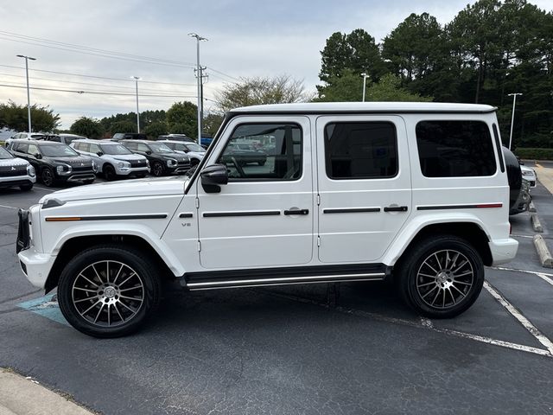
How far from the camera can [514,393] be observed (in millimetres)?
3100

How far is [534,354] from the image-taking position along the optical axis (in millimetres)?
3703

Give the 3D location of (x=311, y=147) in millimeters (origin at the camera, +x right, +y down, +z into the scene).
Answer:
(330, -567, 4000)

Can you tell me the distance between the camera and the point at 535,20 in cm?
6000

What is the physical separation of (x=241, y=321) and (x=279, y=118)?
2088 millimetres

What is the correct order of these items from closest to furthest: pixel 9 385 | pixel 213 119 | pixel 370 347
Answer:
1. pixel 9 385
2. pixel 370 347
3. pixel 213 119

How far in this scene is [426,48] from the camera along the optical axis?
6209 cm

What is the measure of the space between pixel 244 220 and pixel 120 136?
3339 cm

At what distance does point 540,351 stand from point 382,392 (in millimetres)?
1695

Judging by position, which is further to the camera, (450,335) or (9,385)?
(450,335)

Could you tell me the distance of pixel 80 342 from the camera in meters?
3.88

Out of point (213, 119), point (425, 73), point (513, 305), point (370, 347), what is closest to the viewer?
point (370, 347)

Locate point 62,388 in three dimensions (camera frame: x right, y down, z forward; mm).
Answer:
(-1582, 1339, 3135)

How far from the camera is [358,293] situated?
5.22 metres

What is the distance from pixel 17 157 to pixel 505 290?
50.0 ft

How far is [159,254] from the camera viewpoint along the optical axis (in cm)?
385

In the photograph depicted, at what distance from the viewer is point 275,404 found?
2957 mm

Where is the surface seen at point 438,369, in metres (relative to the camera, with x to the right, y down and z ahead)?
(1.31, 1.31, 3.44)

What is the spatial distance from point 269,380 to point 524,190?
877 cm

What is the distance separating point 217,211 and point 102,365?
159 centimetres

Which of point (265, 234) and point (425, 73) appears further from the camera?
point (425, 73)

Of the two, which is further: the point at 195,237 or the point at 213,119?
the point at 213,119

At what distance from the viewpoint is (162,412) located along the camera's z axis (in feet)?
9.37
